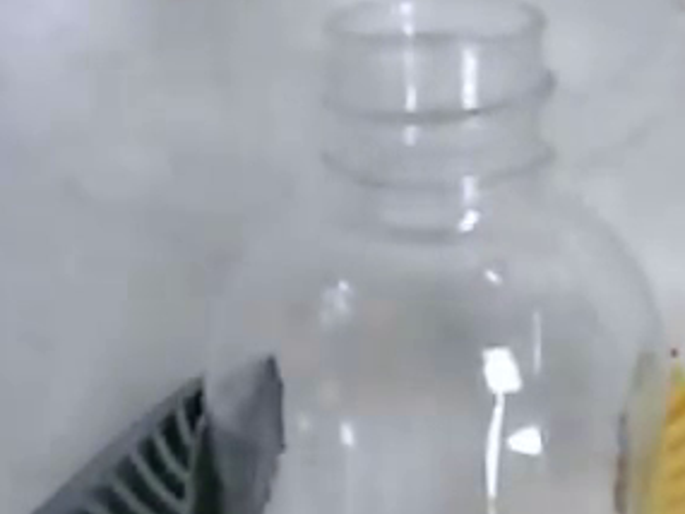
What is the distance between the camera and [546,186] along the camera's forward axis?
0.426 feet

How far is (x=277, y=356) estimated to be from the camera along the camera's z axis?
137 millimetres

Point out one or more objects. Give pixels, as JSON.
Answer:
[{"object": "clear bottle", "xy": [431, 246]}]

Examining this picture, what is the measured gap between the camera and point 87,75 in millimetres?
126

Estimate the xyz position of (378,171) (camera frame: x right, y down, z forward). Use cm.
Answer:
(0.4, -1.0, 13.1)

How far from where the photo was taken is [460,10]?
12.2 cm

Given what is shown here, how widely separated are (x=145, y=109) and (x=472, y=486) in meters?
0.062

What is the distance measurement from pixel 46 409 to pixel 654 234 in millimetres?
78

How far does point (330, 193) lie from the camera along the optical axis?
13.1 centimetres

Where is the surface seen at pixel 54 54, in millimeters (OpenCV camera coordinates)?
(-33, -23, 125)

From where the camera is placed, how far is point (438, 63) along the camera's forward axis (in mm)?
125

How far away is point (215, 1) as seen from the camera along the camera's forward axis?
0.123 meters

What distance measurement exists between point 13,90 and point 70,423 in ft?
0.137

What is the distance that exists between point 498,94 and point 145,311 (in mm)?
50

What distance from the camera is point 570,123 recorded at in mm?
126
